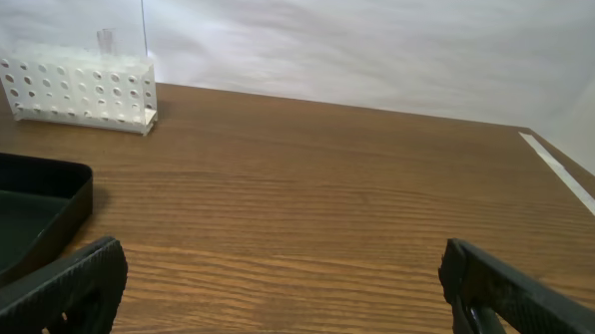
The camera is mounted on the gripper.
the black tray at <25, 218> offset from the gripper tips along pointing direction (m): 0.162
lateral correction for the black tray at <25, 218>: left
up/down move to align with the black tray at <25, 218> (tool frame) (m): down 0.120
